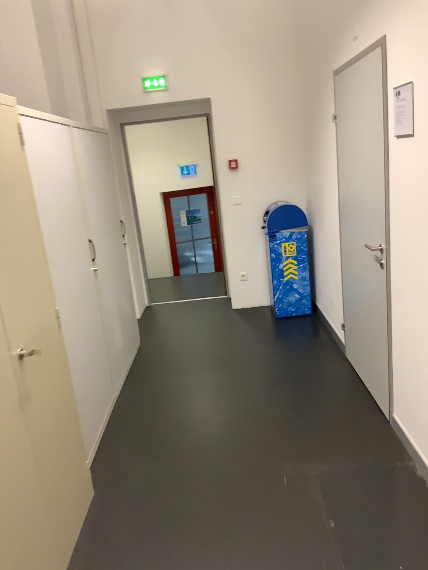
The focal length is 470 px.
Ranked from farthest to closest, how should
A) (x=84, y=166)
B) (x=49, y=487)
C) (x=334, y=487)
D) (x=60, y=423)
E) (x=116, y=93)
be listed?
(x=116, y=93) > (x=84, y=166) > (x=334, y=487) > (x=60, y=423) > (x=49, y=487)

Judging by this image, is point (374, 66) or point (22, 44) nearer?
point (374, 66)

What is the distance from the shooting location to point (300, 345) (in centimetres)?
395

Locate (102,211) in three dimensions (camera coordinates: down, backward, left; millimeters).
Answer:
(-530, -3736, 870)

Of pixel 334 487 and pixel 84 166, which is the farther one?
pixel 84 166

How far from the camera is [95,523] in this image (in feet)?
7.13

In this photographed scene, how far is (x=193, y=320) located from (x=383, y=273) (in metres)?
2.58

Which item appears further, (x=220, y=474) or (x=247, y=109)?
(x=247, y=109)

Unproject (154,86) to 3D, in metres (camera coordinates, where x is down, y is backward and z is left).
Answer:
(-1.81, -4.47, 0.56)

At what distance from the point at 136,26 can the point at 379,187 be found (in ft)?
10.0

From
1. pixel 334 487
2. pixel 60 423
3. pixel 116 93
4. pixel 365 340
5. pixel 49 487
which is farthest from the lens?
pixel 116 93

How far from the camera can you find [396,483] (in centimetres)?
222

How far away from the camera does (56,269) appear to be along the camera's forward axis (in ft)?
7.60

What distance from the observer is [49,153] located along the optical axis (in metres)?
2.44

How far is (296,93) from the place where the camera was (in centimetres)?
449

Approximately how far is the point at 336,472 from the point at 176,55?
379cm

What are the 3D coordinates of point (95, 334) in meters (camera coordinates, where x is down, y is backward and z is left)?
(0.35, -3.04, 0.75)

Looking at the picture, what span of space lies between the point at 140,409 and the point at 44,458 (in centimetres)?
130

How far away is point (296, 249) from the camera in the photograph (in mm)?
4387

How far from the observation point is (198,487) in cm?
233

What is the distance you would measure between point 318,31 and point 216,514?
3266 mm

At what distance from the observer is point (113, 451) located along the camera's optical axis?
8.81ft

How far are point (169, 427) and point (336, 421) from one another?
3.27 feet
